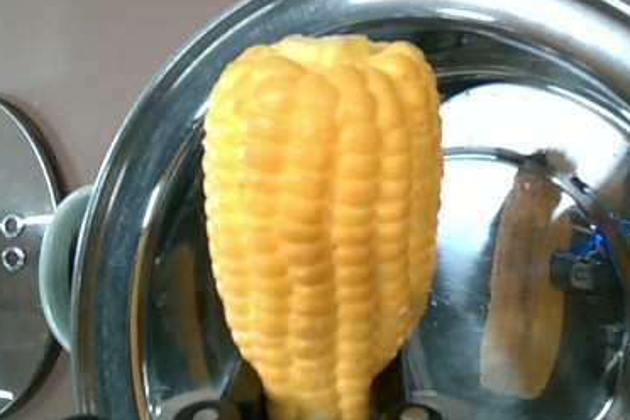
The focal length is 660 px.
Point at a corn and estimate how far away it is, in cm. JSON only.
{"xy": [322, 127], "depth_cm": 11.2}
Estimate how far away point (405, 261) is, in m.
0.124
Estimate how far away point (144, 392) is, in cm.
23.5
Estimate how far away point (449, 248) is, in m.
0.278
